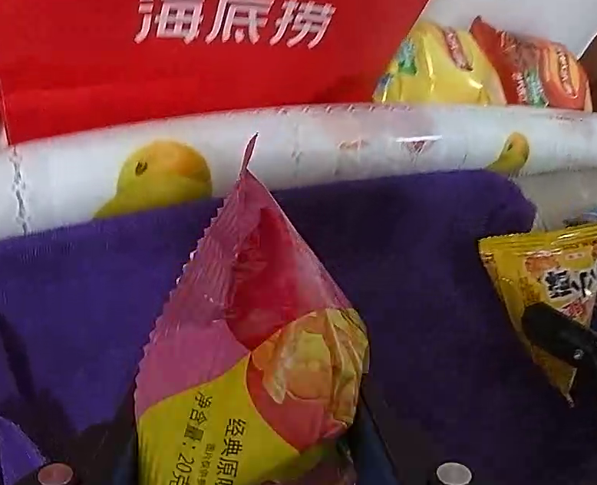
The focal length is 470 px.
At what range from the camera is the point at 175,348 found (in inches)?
3.59

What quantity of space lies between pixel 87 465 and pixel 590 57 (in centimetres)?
73.0

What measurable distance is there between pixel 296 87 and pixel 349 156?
55 millimetres

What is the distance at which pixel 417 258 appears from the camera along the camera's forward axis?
268mm

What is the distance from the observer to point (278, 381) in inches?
3.41

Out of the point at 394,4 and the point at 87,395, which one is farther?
the point at 394,4

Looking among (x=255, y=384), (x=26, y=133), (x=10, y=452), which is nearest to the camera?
(x=255, y=384)

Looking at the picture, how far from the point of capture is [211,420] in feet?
0.269

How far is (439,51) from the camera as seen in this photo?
1.114 ft

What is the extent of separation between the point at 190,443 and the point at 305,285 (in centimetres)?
4.1

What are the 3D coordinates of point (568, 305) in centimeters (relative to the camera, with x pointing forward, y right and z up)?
(20.6, 13.5, -2.9)

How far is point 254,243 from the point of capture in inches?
4.19

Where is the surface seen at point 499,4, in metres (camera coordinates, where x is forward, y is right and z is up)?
(0.421, 0.216, 0.251)

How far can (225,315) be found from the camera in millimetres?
95

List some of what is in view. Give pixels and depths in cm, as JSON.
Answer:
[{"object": "pink packet", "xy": [253, 376], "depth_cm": 8.6}]

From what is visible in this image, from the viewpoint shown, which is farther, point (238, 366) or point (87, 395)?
point (87, 395)

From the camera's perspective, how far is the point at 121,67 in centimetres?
20.1

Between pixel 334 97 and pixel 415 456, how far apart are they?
0.766 ft
